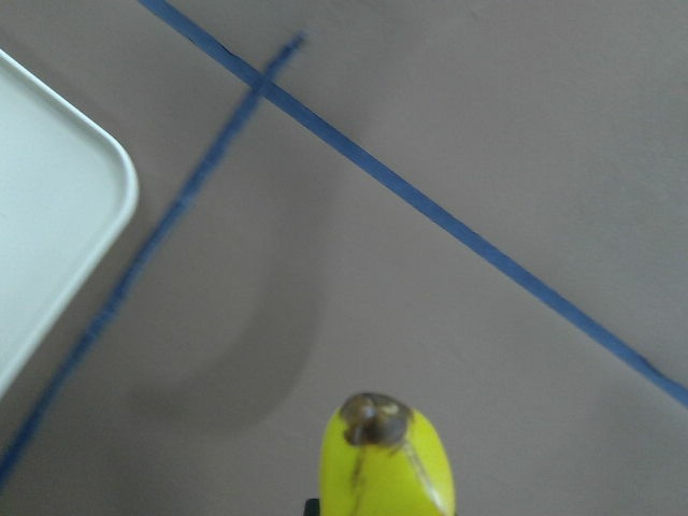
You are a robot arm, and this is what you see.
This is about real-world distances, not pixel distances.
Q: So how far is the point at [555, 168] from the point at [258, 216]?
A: 7.3 inches
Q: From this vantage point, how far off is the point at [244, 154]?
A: 11.8 inches
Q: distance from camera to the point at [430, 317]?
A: 12.2 inches
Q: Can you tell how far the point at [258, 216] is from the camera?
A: 11.9 inches
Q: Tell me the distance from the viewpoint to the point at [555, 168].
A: 12.2 inches
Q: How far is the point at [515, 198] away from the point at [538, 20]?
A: 4.3 inches
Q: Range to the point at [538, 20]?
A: 12.0 inches
